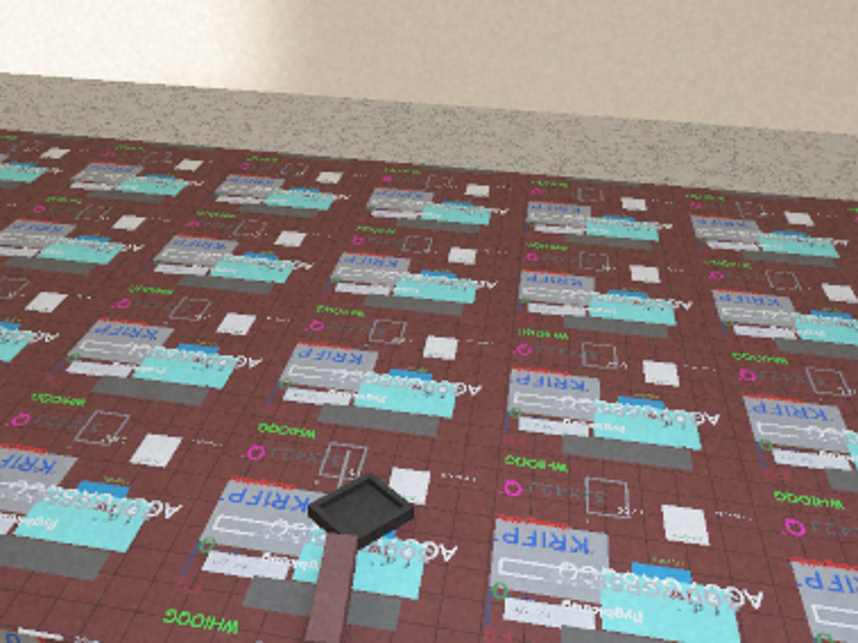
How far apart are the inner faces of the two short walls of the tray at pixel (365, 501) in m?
about 0.064 m
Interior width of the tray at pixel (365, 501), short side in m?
about 0.052 m
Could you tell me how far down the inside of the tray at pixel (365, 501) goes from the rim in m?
about 0.008 m
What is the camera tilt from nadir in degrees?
about 60 degrees
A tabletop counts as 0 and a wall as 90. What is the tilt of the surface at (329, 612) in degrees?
about 1 degree
